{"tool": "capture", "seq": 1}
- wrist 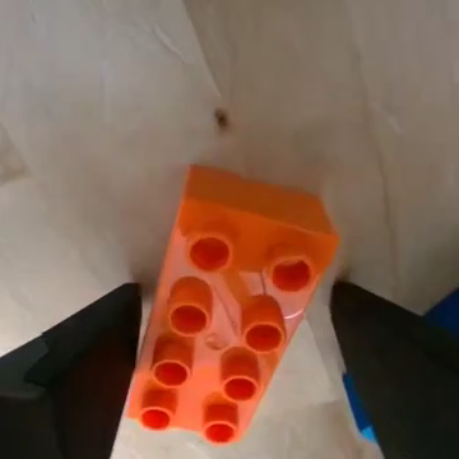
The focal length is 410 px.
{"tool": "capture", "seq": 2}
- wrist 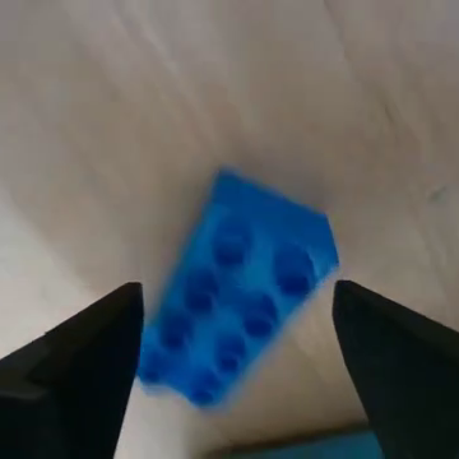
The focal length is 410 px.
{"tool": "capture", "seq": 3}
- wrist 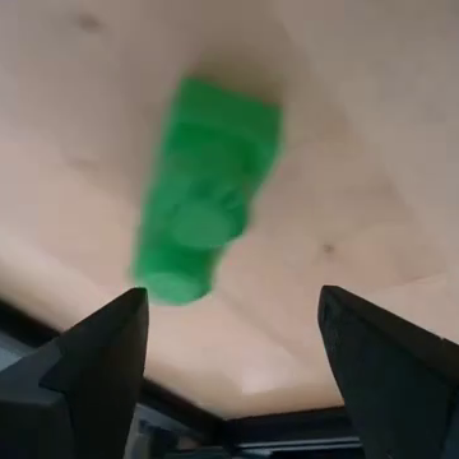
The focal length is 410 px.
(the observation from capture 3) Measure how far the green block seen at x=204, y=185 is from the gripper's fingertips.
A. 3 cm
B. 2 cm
A.
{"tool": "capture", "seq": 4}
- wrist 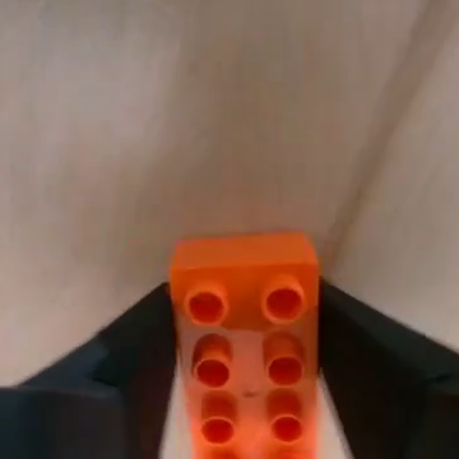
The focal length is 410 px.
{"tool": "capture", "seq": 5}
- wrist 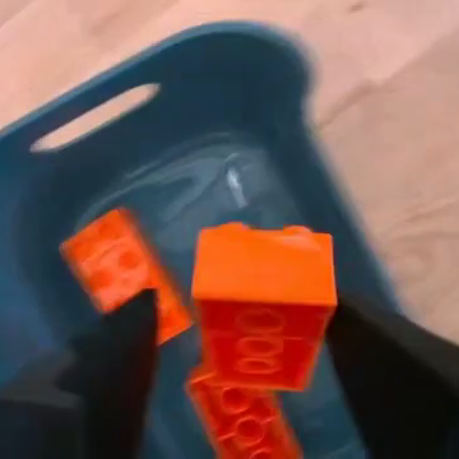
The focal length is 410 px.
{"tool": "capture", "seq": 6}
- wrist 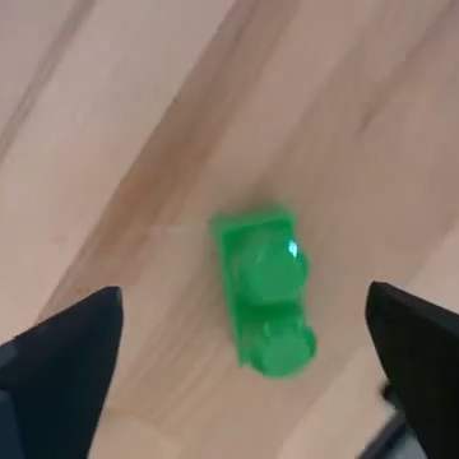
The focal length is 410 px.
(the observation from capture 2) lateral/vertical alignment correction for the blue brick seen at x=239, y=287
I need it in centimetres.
0 cm to the left, then 1 cm up
